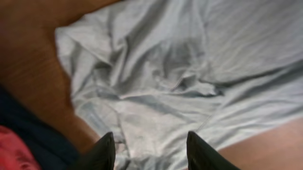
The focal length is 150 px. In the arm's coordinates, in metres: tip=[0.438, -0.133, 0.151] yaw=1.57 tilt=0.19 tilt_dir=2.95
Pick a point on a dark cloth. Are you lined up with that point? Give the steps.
Dark cloth: pixel (28, 137)
Going straight down, the gripper lands at: (148, 87)
Error right in the picture ~ -0.181 m
Error up in the picture ~ -0.081 m
Picture right, in the arm's axes = (cos(yaw), sin(yaw)) = (cos(1.57), sin(1.57)) = (0.001, 1.000)
Picture up, in the arm's axes = (-sin(yaw), cos(yaw)) = (-1.000, 0.001)
Move = error right * picture right + error up * picture up = -0.181 * (0.001, 1.000) + (-0.081) * (-1.000, 0.001) = (0.081, -0.181) m
Target = tip + move = (0.438, -0.133) + (0.081, -0.181) = (0.519, -0.314) m
Distance to move = sqrt(0.081**2 + (-0.181)**2) = 0.198 m
Lined up (within 0.02 m)? 0.198 >= 0.02, so no
